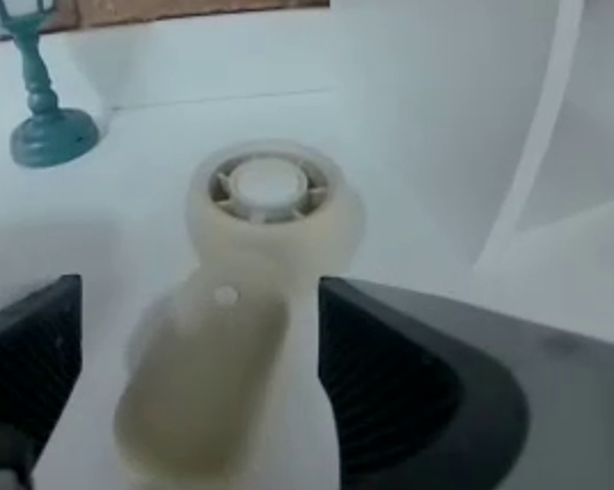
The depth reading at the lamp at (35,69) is 17.5 cm.
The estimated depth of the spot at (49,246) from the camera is 16.4 cm.
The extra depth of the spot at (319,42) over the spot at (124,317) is 14.2 cm.
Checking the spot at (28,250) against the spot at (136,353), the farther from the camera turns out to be the spot at (28,250).
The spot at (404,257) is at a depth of 18.9 cm.
